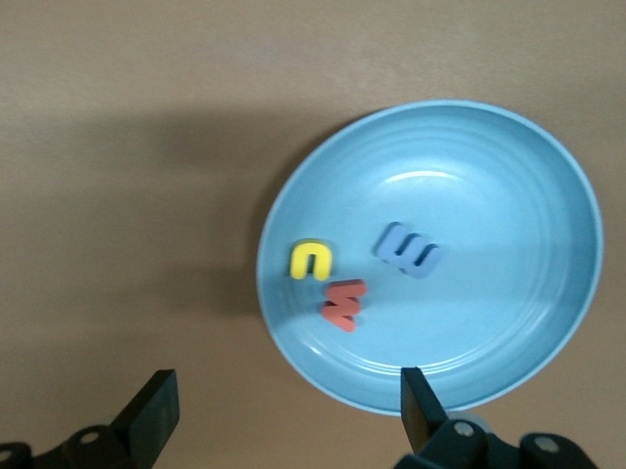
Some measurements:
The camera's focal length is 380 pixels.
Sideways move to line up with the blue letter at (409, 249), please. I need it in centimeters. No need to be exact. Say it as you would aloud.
right: seven centimetres

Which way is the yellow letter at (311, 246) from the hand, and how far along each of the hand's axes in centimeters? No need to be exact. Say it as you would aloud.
right: one centimetre, up: five centimetres, forward: seven centimetres

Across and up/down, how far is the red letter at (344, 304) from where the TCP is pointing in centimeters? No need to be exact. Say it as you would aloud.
right: three centimetres, up: one centimetre

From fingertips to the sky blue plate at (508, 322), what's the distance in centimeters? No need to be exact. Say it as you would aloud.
sixteen centimetres

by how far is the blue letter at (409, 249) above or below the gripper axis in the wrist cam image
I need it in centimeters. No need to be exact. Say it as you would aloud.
up: four centimetres

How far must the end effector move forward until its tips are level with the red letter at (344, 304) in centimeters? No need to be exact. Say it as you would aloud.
eight centimetres

